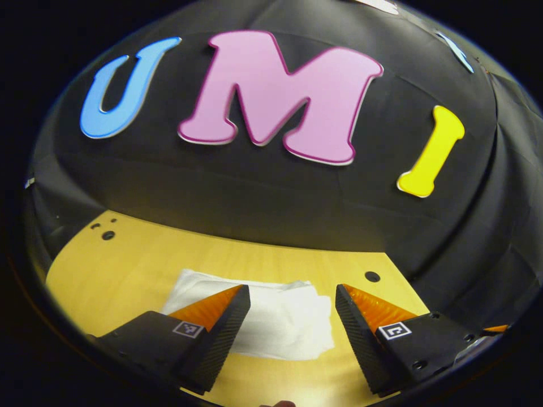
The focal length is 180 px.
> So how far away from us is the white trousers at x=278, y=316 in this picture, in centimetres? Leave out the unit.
29.4
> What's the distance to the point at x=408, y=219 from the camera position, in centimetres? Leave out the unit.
40.7
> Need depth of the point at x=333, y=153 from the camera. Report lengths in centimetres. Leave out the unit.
32.7
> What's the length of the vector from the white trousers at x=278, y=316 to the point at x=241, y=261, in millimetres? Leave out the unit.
191
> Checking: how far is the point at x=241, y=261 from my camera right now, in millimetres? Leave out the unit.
443
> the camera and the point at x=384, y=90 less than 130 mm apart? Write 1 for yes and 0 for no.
0
